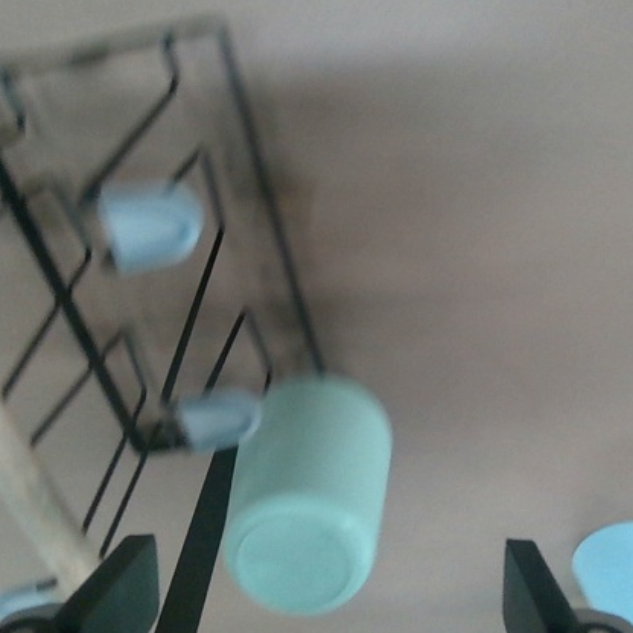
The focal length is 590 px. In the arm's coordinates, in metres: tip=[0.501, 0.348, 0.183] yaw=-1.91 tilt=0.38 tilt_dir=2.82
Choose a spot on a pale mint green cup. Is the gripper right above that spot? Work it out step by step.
Pale mint green cup: pixel (312, 470)
Where the gripper would land: (348, 285)
Error right in the picture: about -0.015 m
Error up in the picture: about -0.038 m
Picture right, in the arm's axes = (cos(yaw), sin(yaw)) = (cos(-1.91), sin(-1.91)) = (-0.333, -0.943)
Picture up, in the arm's axes = (-sin(yaw), cos(yaw)) = (0.943, -0.333)
Move = error right * picture right + error up * picture up = -0.015 * (-0.333, -0.943) + (-0.038) * (0.943, -0.333) = (-0.031, 0.027) m
Target = tip + move = (0.501, 0.348) + (-0.031, 0.027) = (0.470, 0.375) m
Distance to move = sqrt((-0.031)^2 + 0.027^2) = 0.041 m
Lined up (within 0.02 m)? 0.041 >= 0.02, so no
